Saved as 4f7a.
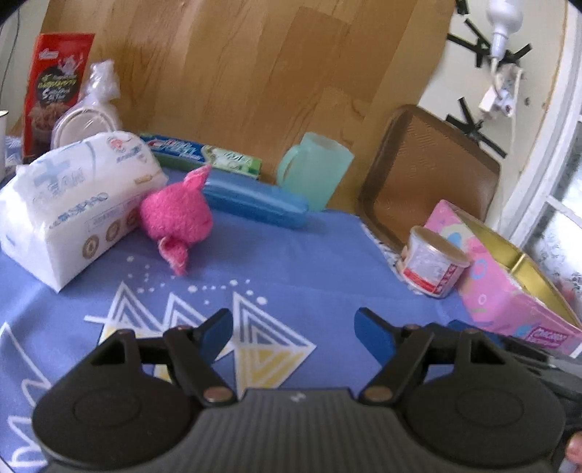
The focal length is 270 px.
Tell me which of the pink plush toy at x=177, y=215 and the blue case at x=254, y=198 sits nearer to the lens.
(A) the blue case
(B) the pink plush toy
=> (B)
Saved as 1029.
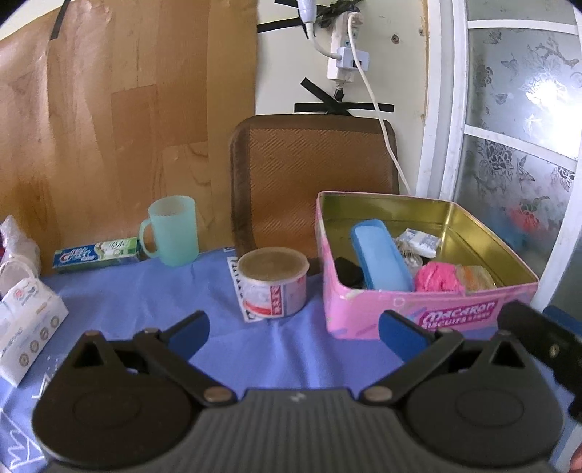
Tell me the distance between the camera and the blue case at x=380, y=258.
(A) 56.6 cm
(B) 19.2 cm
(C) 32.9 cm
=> (C)
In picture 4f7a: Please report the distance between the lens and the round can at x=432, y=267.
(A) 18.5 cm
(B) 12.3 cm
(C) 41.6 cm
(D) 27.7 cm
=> (D)
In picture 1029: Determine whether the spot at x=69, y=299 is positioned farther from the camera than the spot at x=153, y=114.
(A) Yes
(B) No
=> (B)
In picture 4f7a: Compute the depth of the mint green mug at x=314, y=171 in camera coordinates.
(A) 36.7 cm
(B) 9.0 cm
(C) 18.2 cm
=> (A)
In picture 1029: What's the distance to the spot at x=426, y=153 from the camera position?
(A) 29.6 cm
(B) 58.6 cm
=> (B)
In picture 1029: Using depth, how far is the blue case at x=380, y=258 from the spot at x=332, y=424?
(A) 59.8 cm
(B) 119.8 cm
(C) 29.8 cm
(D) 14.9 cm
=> (C)
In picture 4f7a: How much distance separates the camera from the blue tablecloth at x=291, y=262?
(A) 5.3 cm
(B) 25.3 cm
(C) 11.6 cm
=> (B)
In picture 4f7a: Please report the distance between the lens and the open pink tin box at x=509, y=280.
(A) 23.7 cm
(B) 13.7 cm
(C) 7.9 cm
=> (A)
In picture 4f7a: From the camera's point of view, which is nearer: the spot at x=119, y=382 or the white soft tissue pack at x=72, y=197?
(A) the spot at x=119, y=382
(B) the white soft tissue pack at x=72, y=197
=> (A)
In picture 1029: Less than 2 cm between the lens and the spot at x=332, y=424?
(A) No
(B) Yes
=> (A)
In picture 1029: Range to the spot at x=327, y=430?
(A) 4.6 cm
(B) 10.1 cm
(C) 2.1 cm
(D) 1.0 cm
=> (A)
